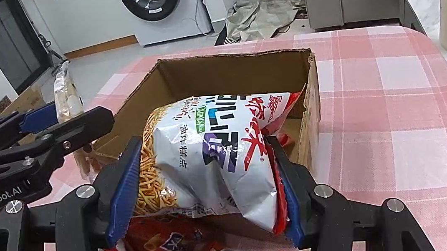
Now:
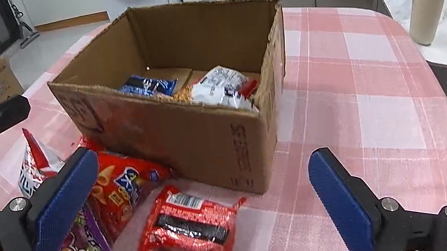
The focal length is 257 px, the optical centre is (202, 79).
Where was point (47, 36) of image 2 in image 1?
[77, 63]
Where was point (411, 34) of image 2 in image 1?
[441, 44]
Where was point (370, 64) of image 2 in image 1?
[404, 93]
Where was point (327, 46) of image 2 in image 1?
[360, 77]
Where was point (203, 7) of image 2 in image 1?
[234, 59]
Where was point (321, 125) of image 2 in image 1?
[357, 170]
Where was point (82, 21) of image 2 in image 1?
[111, 45]
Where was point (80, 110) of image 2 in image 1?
hidden
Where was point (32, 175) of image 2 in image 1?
hidden
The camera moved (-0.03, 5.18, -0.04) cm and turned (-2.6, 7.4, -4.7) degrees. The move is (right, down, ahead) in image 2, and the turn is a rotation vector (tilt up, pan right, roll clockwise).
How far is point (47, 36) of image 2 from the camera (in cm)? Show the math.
Match in image 1: (77, 63)
Lens distortion: too large to triangulate
Depth ≈ 257.0 cm
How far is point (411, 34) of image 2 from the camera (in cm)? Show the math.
Match in image 1: (441, 44)
Lens distortion: too large to triangulate
Depth ≈ 48.8 cm
